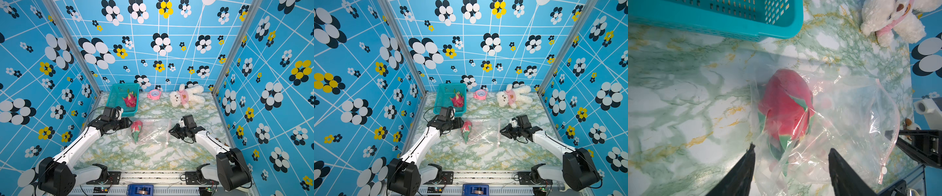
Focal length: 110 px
> how far till the fingertips are even with the red-and-green dragon fruit at 786,105
Measure in inches. Round it.
3
> If I wanted my jaws lined up with the teal basket at 713,22, how far would I slide sideways (inches)? Round it. Use signs: + is left.
3
